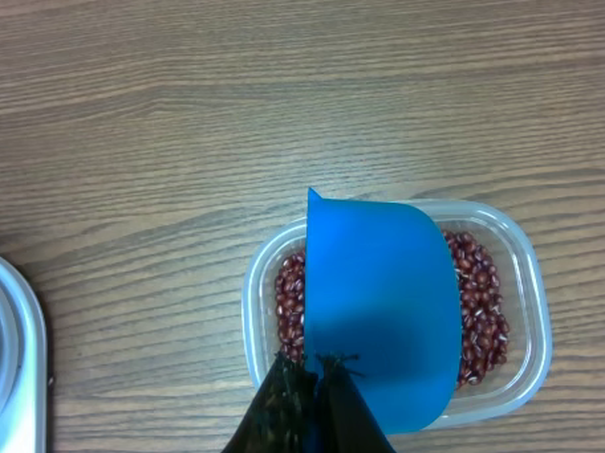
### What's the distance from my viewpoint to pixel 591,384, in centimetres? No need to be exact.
28

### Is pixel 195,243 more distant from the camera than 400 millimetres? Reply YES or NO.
NO

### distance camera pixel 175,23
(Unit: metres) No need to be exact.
0.34

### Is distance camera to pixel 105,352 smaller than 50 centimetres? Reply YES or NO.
YES

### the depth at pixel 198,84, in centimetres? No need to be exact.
33

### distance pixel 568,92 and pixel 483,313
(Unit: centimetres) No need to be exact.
19

